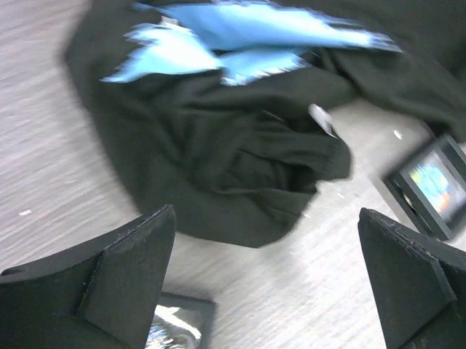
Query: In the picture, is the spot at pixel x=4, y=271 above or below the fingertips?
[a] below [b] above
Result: a
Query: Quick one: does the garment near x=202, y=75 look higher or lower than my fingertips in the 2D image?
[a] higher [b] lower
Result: a
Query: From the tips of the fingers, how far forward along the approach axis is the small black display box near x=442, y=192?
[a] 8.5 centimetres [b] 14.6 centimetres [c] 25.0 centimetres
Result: a
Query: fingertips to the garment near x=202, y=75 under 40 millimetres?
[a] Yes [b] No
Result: b
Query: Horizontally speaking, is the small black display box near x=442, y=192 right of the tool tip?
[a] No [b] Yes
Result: b
